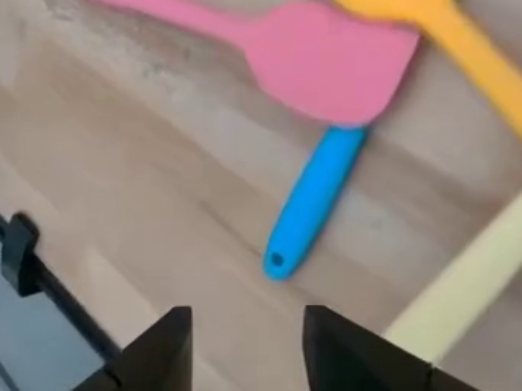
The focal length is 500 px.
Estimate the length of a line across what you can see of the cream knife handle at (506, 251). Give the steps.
Physical span ≈ 1.5 cm
Endpoints: (483, 230), (521, 265)
Span in pixels = √((521 − 483)² + (265 − 230)²) = 52 px
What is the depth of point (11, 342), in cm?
207.9
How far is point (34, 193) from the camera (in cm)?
34.1
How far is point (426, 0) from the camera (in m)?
0.162
